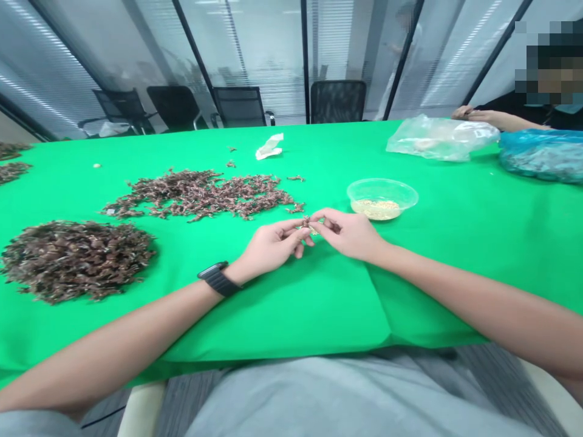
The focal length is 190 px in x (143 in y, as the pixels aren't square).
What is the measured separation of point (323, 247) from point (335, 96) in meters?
1.603

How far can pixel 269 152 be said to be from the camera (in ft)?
2.338

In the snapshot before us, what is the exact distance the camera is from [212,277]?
0.259m

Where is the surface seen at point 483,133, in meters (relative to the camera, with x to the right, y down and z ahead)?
(0.543, -0.320, 0.495)

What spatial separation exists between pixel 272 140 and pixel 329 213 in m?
0.549

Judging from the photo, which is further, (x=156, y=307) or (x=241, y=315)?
(x=241, y=315)

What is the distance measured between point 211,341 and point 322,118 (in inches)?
69.60

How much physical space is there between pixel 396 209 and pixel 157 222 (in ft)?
1.750

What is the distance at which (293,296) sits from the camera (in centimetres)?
27.9

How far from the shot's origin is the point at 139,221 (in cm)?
46.1

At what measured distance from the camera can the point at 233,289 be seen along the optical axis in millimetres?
272

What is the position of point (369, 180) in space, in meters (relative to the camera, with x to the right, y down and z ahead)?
(0.168, -0.107, 0.397)

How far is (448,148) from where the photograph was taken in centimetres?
56.4

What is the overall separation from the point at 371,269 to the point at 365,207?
0.625 feet

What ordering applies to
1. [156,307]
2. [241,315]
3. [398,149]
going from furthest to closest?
[398,149]
[241,315]
[156,307]

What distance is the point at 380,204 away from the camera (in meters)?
0.428

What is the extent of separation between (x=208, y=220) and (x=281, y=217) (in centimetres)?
16.3

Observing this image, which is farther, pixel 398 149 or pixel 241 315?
pixel 398 149

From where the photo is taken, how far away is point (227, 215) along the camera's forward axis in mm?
452

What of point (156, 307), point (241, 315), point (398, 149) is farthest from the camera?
point (398, 149)

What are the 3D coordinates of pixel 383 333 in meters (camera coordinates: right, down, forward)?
(0.116, 0.192, 0.232)

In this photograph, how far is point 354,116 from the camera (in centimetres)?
144.0
